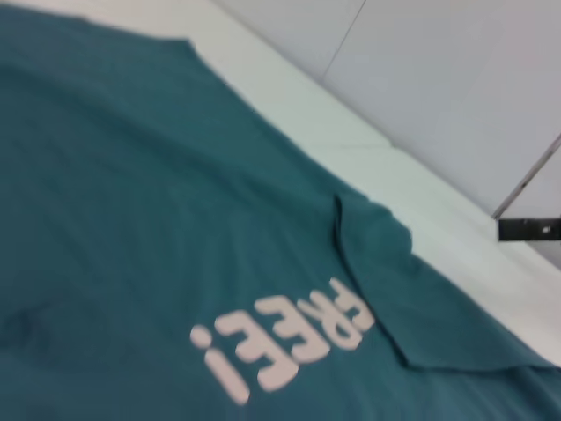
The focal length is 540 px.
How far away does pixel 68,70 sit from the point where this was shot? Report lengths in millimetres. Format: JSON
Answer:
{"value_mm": 505}
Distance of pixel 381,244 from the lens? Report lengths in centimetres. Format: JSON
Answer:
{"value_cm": 49.6}
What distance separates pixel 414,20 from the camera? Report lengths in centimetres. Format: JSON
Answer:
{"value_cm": 86.3}
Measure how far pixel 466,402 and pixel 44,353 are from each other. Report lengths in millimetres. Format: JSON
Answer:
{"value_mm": 287}
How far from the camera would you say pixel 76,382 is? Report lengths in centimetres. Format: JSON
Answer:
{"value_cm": 24.1}
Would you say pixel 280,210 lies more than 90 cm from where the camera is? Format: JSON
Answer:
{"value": false}
